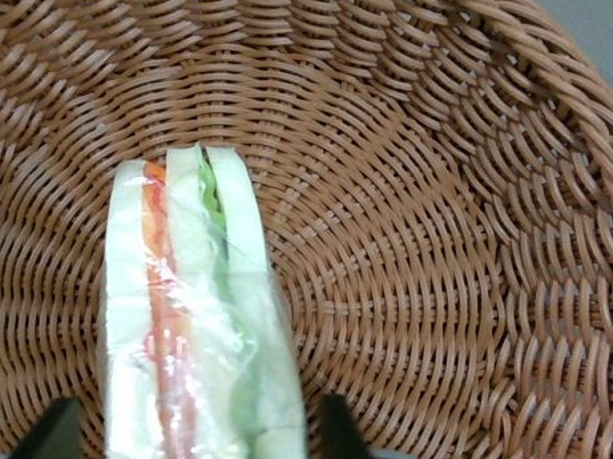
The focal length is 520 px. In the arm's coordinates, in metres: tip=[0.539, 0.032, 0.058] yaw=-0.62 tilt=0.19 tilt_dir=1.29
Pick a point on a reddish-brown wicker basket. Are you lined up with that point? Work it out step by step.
Reddish-brown wicker basket: at (496, 201)
Spot straight below the gripper: (194, 388)
Error right in the image ≈ 0.113 m
Error up in the image ≈ 0.060 m
Image right, in the arm's axes = (cos(yaw), sin(yaw)) = (cos(-0.62), sin(-0.62)) = (0.814, -0.581)
Image up, in the arm's axes = (-sin(yaw), cos(yaw)) = (0.581, 0.814)
Move = error right × image right + error up × image up = 0.113 × (0.814, -0.581) + 0.060 × (0.581, 0.814) = (0.127, -0.017) m
New position = tip + move = (0.539, 0.032) + (0.127, -0.017) = (0.666, 0.015) m
Length of the move = √(0.127² + (-0.017)²) = 0.128 m
Lined up (within 0.02 m)? 0.128 ≥ 0.02, so no
